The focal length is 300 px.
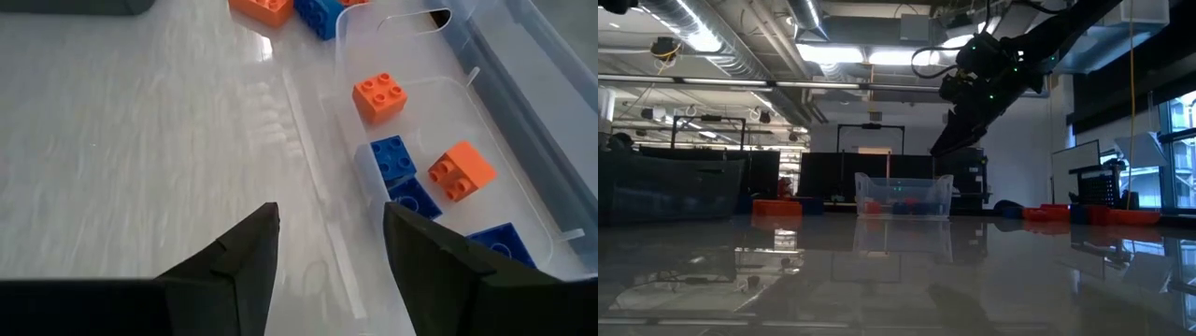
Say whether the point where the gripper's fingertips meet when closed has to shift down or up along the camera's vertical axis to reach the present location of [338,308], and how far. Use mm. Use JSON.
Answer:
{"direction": "down", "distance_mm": 73}

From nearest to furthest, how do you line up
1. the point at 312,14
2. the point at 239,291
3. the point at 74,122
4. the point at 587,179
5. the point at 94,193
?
the point at 239,291, the point at 587,179, the point at 94,193, the point at 74,122, the point at 312,14

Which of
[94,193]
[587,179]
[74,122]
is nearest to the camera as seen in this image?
[587,179]

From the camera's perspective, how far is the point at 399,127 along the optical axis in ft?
0.852

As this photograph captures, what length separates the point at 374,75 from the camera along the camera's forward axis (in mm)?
286

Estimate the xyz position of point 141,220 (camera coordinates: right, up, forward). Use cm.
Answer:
(-11.5, -3.9, 22.2)

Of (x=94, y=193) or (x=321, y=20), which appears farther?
(x=321, y=20)

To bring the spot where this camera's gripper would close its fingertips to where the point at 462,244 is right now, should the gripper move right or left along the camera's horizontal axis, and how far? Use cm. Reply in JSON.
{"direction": "right", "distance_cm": 2.9}

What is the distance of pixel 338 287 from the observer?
203mm

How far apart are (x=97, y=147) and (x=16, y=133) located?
74 mm

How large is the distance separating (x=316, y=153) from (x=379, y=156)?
5.2 cm

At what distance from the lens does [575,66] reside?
0.614ft

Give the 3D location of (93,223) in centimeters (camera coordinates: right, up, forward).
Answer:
(-15.0, -4.1, 22.1)

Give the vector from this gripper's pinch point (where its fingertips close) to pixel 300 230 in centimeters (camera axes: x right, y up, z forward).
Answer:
(-0.8, -2.7, 11.1)

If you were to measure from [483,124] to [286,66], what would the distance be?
18.3 cm

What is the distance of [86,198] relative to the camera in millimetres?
230

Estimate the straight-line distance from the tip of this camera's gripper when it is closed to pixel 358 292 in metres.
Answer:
0.116

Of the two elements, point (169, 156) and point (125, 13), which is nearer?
point (169, 156)

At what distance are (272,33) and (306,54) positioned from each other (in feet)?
0.152

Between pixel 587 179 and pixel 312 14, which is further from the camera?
pixel 312 14

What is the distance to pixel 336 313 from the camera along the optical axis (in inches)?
7.72

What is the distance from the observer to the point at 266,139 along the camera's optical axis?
0.255 metres

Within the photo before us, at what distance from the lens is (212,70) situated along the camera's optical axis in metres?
0.288

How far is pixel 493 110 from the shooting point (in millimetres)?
262

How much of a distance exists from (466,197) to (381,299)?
10.2 centimetres

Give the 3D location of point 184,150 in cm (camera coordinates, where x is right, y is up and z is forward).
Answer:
(-9.2, 1.5, 25.0)
